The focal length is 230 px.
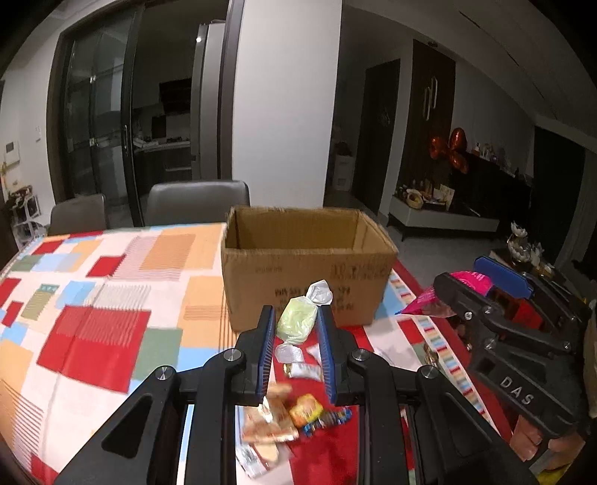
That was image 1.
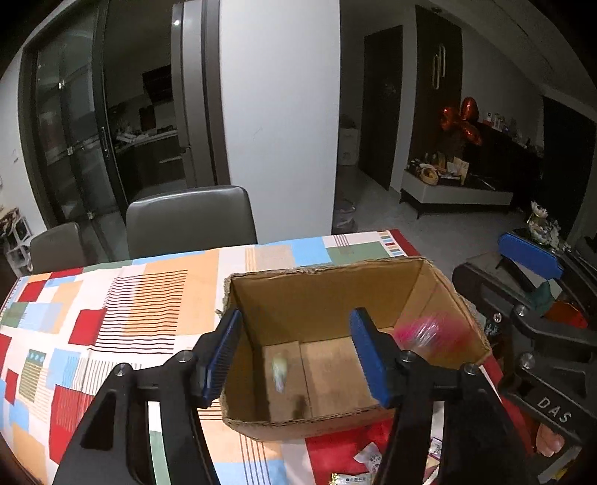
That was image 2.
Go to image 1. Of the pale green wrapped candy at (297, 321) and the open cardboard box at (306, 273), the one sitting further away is the open cardboard box.
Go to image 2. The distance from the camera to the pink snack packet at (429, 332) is 24 centimeters.
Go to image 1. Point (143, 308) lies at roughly 35 centimeters from the camera.
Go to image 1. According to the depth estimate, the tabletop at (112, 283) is 39 centimeters from the camera.
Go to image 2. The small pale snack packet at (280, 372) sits 28 centimeters from the camera.
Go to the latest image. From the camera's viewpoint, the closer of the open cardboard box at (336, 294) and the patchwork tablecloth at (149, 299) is the open cardboard box.
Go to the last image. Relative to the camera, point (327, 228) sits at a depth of 148 centimeters.
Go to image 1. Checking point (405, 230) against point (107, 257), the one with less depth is point (107, 257).
